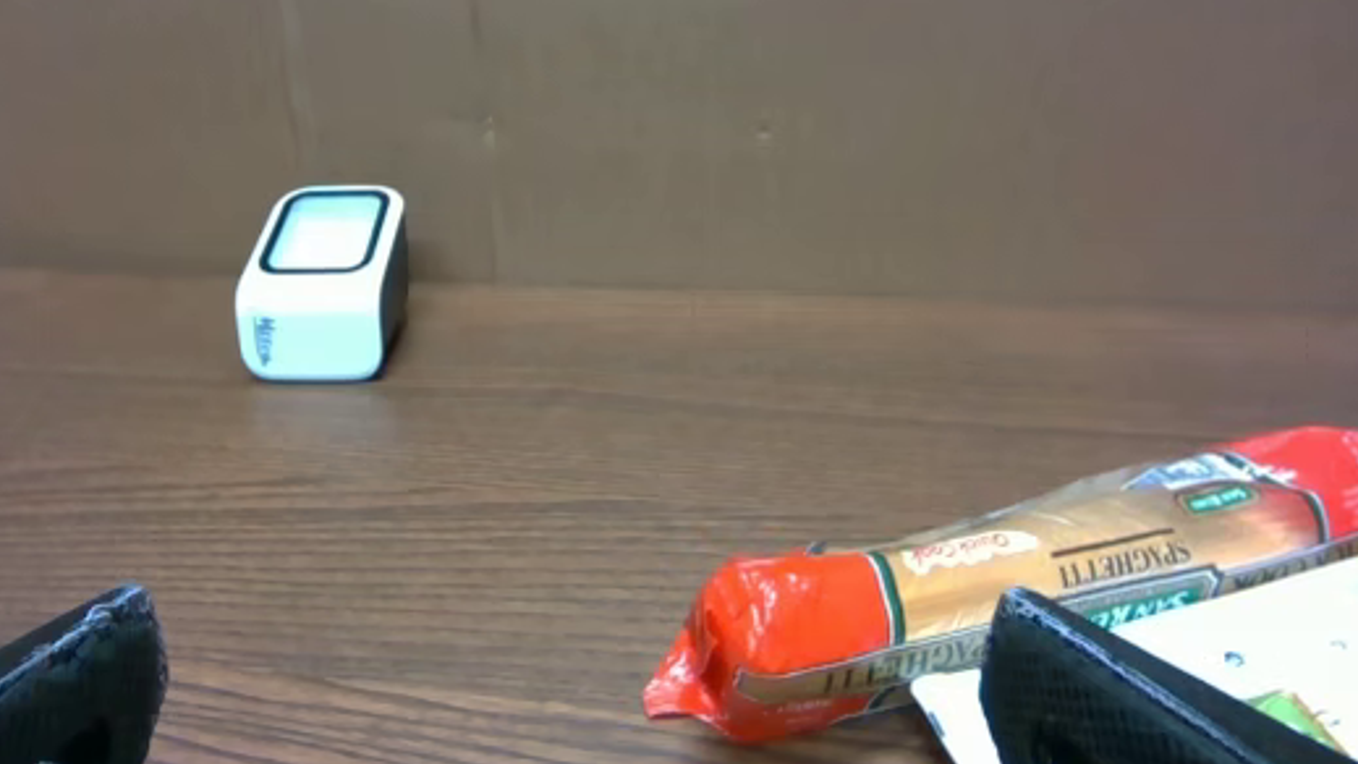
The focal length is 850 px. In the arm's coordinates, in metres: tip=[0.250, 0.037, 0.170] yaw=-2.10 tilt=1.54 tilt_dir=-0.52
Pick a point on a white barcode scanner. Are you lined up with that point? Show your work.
White barcode scanner: pixel (320, 283)
Going straight down, the gripper lands: below the picture
Offset right in the picture ≈ -0.158 m
Offset up in the picture ≈ 0.397 m
Picture right, in the arm's axes = (cos(yaw), sin(yaw)) = (cos(-2.10), sin(-2.10)) = (-0.505, -0.863)
Picture up, in the arm's axes = (-sin(yaw), cos(yaw)) = (0.863, -0.505)
Move = offset right × picture right + offset up × picture up = -0.158 × (-0.505, -0.863) + 0.397 × (0.863, -0.505) = (0.422, -0.064) m
New position = tip + move = (0.250, 0.037) + (0.422, -0.064) = (0.672, -0.027) m
Distance to move = √(0.422² + (-0.064)²) = 0.427 m
Lined up (within 0.02 m)? 0.427 ≥ 0.02, so no
